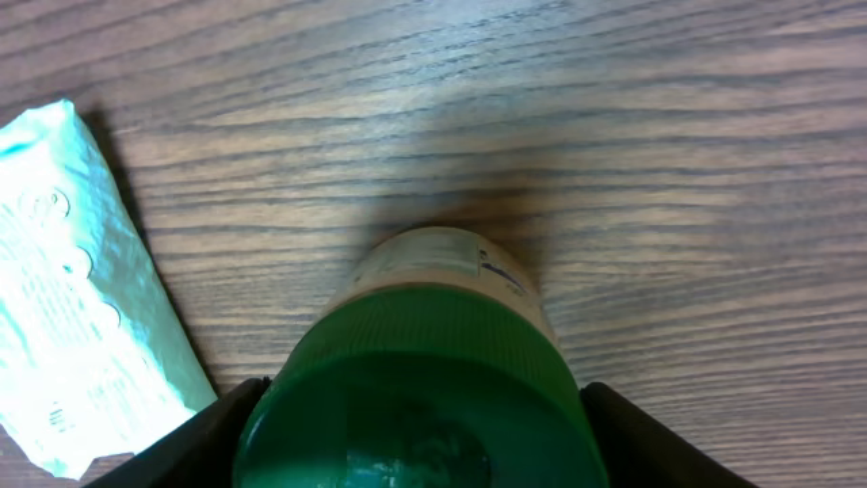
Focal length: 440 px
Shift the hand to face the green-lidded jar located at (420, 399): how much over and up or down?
For the TCP to aim directly at the green-lidded jar located at (420, 399), the required in-plane correction is 0.1 centimetres to the left and 2.1 centimetres up.

